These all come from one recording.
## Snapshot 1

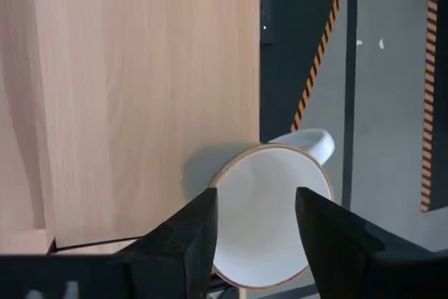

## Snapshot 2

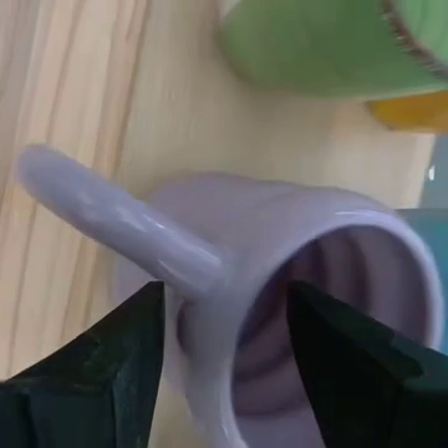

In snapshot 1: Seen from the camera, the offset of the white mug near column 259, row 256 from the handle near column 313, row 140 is 0.045 m to the left, 0.079 m down and 0.028 m back.
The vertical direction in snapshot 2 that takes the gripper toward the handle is up.
